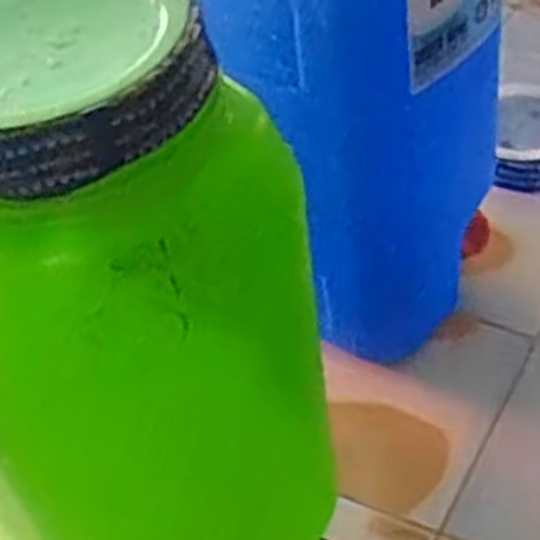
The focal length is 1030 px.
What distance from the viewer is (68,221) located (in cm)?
36.5

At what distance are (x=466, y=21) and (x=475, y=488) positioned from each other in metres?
0.32

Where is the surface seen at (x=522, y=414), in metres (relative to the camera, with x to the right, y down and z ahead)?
(0.188, 0.108, 0.752)

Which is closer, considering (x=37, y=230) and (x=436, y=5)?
(x=37, y=230)

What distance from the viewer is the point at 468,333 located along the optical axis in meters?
0.83

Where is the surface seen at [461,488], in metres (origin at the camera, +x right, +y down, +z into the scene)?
(0.136, 0.155, 0.715)

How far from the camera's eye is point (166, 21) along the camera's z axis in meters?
0.38

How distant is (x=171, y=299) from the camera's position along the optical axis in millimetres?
407

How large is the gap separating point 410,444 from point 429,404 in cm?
4.0

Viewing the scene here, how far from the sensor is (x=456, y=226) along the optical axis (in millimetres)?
774

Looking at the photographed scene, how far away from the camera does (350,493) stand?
73.5 centimetres

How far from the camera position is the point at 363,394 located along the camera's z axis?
2.539 ft

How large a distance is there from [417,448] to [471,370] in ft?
0.34

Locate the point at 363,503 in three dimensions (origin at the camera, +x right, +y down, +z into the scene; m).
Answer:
(0.067, 0.167, 0.726)

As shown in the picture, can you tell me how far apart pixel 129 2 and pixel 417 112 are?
12.40 inches

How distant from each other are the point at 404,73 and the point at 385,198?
0.10 meters

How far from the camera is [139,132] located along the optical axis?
362 millimetres

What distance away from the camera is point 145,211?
0.38 m

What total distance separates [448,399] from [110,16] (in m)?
0.47

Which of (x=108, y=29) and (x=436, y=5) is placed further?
(x=436, y=5)
